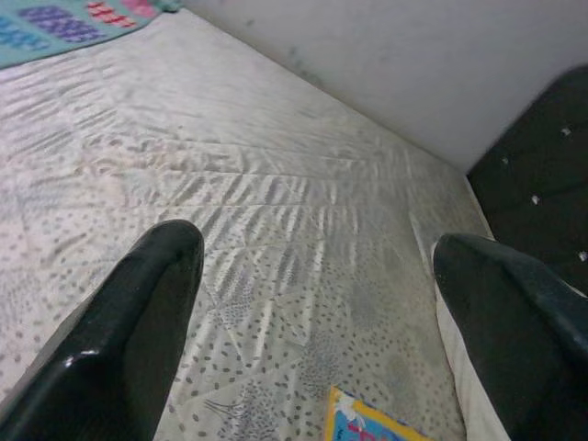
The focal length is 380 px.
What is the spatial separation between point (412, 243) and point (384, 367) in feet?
1.297

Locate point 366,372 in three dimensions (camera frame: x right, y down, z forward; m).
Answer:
(0.095, 0.223, 0.547)

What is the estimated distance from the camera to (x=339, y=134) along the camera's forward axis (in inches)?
45.93

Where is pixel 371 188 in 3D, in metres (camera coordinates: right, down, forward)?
(0.189, -0.085, 1.002)

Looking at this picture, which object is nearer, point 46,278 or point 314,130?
point 46,278

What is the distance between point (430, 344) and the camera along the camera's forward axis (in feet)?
2.215

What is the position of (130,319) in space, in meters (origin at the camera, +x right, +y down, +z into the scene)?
(-0.028, 0.016, 0.061)

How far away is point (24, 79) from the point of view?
0.646 m

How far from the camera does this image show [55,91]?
661 millimetres

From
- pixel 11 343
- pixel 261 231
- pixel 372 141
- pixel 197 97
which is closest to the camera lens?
pixel 11 343

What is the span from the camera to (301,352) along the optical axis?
515 millimetres

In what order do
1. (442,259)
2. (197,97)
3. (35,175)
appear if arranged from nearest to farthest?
(442,259) < (35,175) < (197,97)

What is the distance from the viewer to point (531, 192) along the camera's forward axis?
111.0cm

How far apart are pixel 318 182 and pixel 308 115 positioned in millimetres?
363

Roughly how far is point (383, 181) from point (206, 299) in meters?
0.713

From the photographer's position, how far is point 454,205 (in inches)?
47.42

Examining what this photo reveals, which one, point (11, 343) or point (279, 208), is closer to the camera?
point (11, 343)

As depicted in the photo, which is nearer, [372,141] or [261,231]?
[261,231]

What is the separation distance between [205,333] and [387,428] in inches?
10.59

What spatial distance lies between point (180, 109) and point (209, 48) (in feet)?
1.500

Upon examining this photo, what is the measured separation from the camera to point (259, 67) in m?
1.252

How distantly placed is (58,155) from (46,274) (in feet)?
0.731

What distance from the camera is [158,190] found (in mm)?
606
